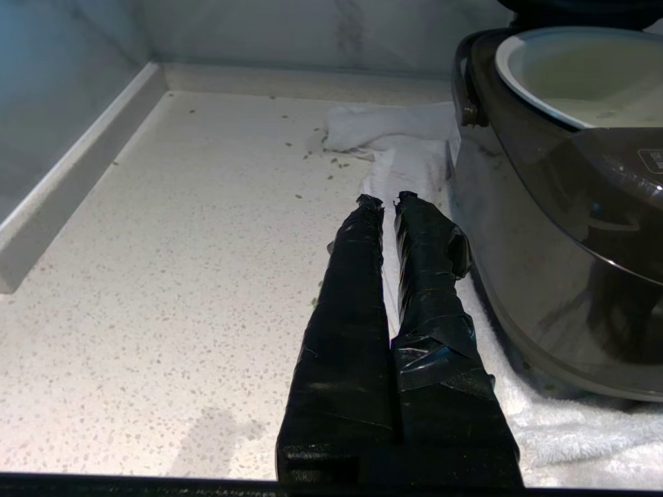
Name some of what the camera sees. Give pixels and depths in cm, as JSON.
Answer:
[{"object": "rice cooker", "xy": [581, 263], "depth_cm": 23.3}]

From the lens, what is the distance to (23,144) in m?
0.404

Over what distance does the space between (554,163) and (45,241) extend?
0.427m

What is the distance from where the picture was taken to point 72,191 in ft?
1.489

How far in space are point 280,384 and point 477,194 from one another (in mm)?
210

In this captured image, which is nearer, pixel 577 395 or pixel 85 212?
pixel 577 395

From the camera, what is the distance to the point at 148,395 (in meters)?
0.323

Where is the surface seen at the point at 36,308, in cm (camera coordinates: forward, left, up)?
(37.5, 24.7, -5.0)

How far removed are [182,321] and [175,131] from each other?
0.309 m

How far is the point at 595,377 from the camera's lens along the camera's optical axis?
10.49 inches

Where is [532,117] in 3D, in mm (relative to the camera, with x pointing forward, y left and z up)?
(300, -134, 88)

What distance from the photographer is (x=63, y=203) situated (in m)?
0.443

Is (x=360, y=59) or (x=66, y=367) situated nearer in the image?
(x=66, y=367)

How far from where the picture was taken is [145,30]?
620 mm

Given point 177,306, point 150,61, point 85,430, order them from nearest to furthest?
point 85,430 < point 177,306 < point 150,61

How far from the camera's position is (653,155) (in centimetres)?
21.0

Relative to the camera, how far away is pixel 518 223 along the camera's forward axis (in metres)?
0.277

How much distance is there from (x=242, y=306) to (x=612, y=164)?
0.284 metres
